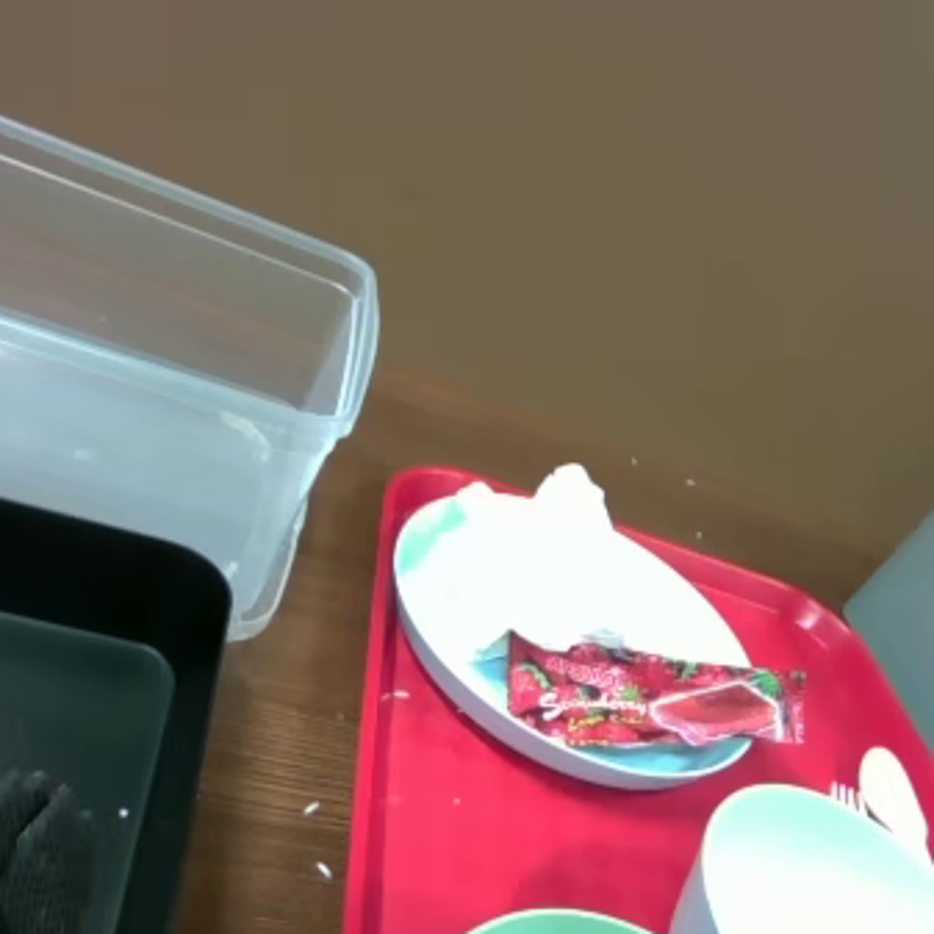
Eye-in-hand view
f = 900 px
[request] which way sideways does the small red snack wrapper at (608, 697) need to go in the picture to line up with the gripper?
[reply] Left
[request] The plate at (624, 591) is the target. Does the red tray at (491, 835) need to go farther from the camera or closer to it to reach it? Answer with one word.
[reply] Farther
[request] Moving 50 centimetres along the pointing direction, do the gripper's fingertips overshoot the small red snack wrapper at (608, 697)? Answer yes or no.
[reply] Yes
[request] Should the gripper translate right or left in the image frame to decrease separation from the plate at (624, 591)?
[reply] Right
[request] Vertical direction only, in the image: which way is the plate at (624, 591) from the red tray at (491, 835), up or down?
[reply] Up
